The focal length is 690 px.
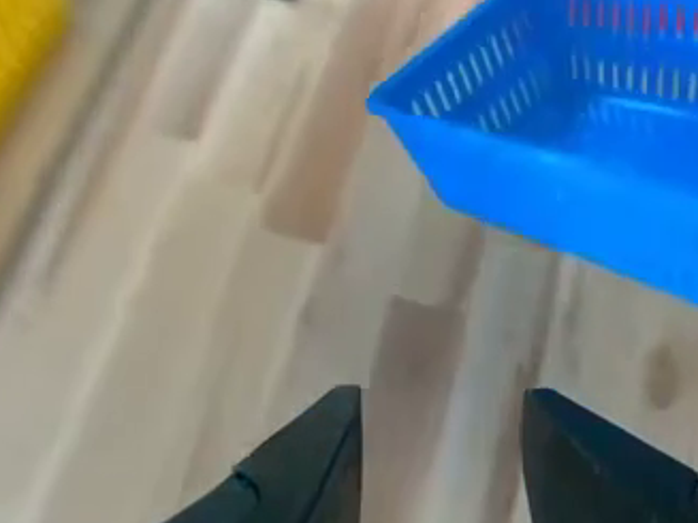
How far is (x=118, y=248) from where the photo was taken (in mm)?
393

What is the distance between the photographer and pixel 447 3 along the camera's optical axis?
46.6 centimetres

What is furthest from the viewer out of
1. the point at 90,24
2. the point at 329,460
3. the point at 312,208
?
the point at 312,208

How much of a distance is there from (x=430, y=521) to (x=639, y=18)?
26.3 cm

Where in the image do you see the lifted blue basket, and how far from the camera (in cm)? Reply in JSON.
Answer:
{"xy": [641, 124], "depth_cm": 33.8}

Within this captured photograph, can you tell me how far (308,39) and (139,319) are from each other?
0.208m

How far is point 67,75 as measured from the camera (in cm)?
25.9

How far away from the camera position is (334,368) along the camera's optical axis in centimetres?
36.4

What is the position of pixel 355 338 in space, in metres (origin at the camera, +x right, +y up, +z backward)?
(0.004, -0.041, -0.371)

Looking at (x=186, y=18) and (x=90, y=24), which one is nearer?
(x=90, y=24)

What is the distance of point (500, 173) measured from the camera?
10.63 inches

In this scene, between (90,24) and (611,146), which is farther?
(611,146)

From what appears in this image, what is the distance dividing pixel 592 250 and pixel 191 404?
0.698ft

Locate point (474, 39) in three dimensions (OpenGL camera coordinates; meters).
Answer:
(0.059, 0.104, -0.327)

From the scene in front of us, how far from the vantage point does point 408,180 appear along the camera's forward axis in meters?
0.410

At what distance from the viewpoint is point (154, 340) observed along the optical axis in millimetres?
371

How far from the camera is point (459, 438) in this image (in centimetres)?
34.7

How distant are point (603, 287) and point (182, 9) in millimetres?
317
